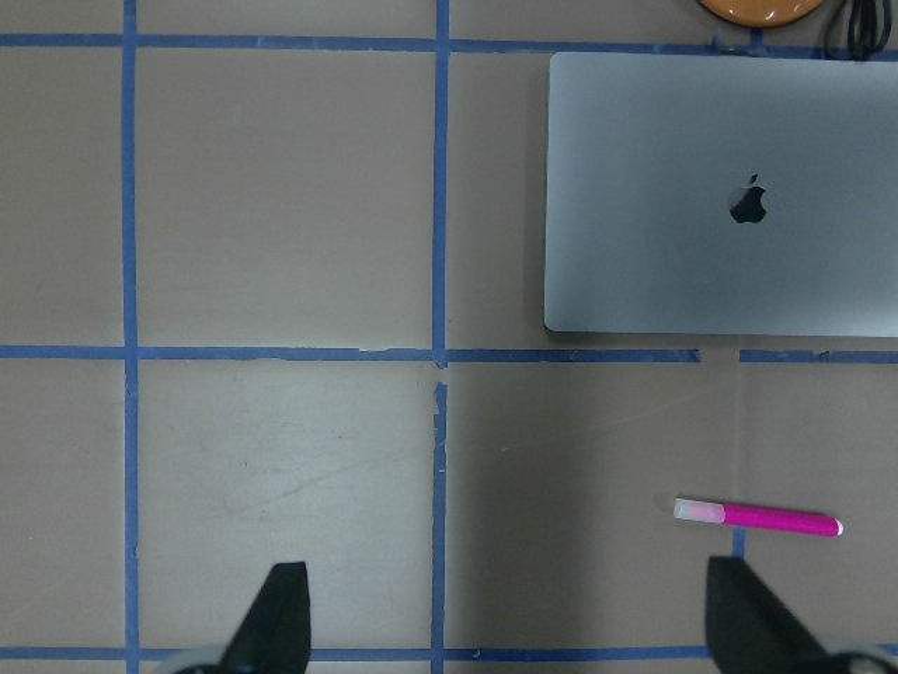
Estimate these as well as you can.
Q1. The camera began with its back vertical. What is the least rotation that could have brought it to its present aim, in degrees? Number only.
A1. 88

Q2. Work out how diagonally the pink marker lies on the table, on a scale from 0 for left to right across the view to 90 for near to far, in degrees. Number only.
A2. 7

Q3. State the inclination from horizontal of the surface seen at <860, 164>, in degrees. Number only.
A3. 1

